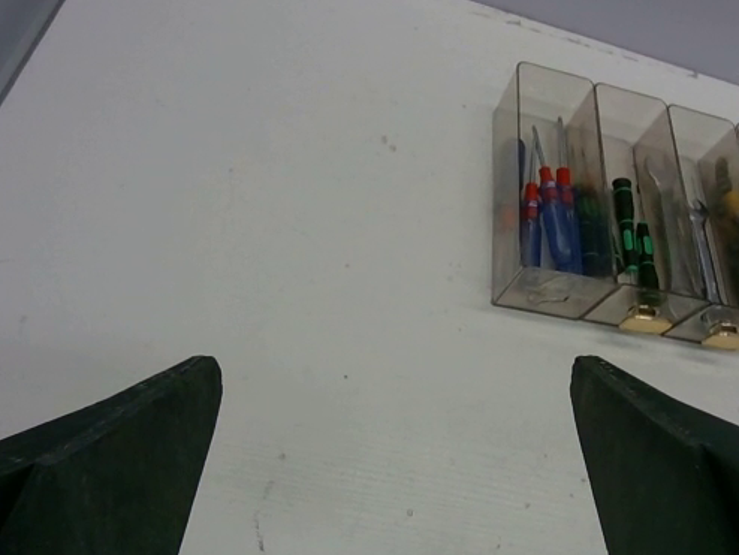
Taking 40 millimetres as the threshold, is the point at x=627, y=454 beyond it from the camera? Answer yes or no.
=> Yes.
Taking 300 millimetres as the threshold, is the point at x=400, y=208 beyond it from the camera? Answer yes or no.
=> Yes.
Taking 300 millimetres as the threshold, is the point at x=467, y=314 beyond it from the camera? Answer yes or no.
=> Yes.
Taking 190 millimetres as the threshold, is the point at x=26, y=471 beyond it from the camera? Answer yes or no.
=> No.
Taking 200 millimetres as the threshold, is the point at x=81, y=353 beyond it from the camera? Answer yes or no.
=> Yes.
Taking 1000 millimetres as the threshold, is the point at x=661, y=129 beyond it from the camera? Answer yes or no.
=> No.
